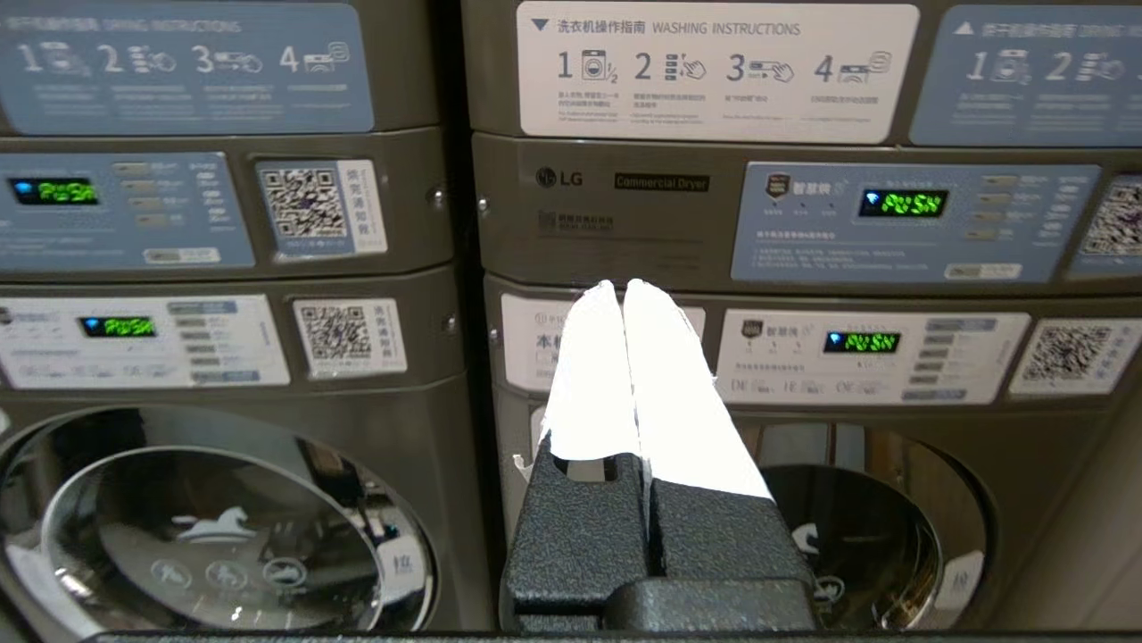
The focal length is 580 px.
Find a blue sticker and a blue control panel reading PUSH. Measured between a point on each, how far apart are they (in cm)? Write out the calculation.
Blue sticker: at (120, 68), depth ≈ 44.5 cm
Blue control panel reading PUSH: at (846, 224), depth ≈ 48.3 cm
Difference in the image plane ≈ 58.8 cm
Depth difference = 48.3 - 44.5 = 3.8 cm
Distance = √(difference in the image plane² + depth difference²) = √(58.8² + 3.8²) = 58.9 cm
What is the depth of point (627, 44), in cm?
42.6
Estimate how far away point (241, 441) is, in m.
0.648
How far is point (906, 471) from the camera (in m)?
0.645
